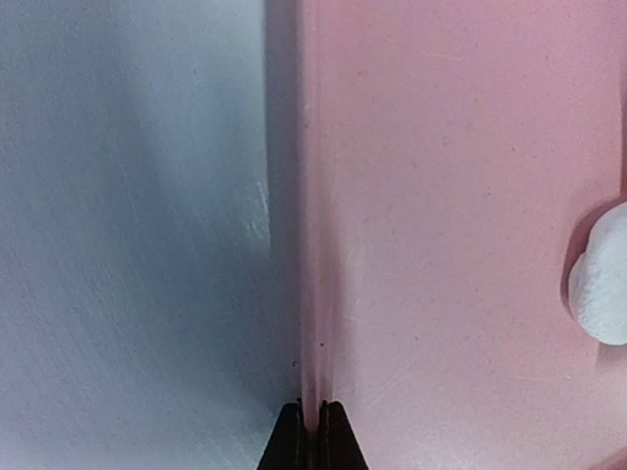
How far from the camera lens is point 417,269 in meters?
0.098

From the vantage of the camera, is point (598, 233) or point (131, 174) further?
point (598, 233)

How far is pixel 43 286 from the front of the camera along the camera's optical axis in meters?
0.079

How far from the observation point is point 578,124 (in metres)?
0.098

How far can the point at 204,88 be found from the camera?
2.94 inches

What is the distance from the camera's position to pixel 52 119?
0.229 feet

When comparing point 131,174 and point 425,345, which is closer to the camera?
point 131,174

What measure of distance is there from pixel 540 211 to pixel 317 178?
62mm

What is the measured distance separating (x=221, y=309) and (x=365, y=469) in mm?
45

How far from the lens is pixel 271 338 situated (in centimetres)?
9.3

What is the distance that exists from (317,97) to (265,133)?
13 millimetres

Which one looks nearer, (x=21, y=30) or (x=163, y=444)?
(x=21, y=30)

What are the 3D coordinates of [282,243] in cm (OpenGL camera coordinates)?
(-0.6, -0.2, -8.8)

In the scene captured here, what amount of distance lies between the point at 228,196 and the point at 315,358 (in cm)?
4.4

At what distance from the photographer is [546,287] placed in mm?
107

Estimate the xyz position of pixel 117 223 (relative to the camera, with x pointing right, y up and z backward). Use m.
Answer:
(-0.040, 0.002, -0.079)

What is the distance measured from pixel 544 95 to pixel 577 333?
0.076 meters

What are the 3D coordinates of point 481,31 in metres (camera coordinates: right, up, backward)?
(0.041, 0.049, -0.087)

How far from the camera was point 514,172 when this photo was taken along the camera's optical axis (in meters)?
0.097

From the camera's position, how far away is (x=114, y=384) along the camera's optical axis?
0.294 feet

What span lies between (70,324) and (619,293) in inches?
5.77
